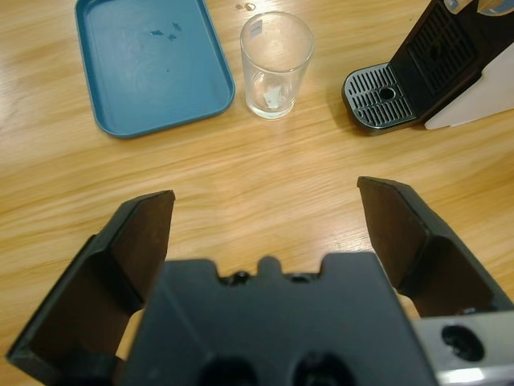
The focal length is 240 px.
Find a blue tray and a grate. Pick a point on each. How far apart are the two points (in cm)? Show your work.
Blue tray: at (157, 72), depth ≈ 30.5 cm
Grate: at (442, 51), depth ≈ 23.2 cm
Offset in the image plane ≈ 31.3 cm
Depth offset = 30.5 − 23.2 = 7.3 cm
Distance = √(offset in the image plane² + depth offset²) = √(31.3² + 7.3²) = 32.1 cm
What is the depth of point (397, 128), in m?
0.299
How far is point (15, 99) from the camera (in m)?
0.288
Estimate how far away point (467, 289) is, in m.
0.065
